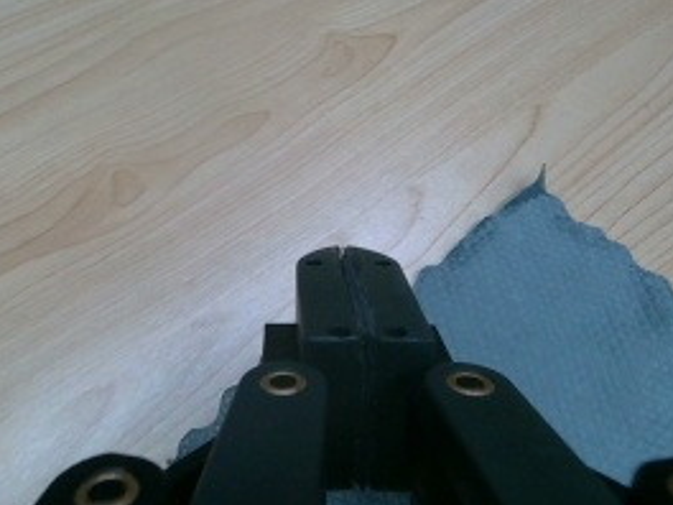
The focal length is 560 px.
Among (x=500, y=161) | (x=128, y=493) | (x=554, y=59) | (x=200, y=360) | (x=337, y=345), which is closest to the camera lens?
(x=128, y=493)

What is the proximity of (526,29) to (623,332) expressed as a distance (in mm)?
136

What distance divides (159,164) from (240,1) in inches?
3.62

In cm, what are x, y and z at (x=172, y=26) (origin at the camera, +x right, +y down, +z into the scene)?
(-6.8, -9.2, 22.3)

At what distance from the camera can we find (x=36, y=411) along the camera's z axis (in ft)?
0.469

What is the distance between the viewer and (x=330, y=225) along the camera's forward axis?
0.599 ft

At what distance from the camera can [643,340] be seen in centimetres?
17.3

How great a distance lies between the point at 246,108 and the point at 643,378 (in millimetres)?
156

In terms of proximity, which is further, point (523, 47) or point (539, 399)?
point (523, 47)

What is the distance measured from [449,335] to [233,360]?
0.064 m

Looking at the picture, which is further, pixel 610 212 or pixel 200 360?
pixel 610 212

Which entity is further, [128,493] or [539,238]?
[539,238]

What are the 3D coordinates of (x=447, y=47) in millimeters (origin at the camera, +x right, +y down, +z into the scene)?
(44, -83, 231)

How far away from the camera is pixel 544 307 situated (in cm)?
17.6

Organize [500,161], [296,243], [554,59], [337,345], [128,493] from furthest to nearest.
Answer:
[554,59]
[500,161]
[296,243]
[337,345]
[128,493]

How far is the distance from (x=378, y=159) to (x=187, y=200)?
6.8 cm

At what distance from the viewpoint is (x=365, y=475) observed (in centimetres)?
8.3

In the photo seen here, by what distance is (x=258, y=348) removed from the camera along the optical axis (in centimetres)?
15.9

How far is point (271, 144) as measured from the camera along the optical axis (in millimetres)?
197

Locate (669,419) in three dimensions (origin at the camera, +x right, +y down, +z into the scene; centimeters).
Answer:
(9.2, 4.7, 16.1)

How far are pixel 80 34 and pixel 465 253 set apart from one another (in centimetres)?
17.3

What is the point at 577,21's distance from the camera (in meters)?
0.247

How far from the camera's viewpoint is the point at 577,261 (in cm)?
18.5
